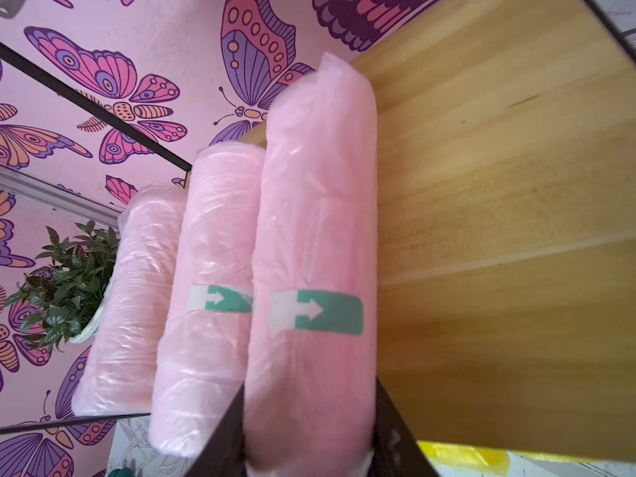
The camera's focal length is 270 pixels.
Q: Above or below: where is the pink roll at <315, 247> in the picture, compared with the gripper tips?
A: Above
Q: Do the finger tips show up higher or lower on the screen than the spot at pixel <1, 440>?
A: Higher
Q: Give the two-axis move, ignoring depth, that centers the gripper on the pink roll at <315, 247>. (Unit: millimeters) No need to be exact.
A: Right 1 millimetre, up 48 millimetres
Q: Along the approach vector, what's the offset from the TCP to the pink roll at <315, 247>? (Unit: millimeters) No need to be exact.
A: 9 millimetres
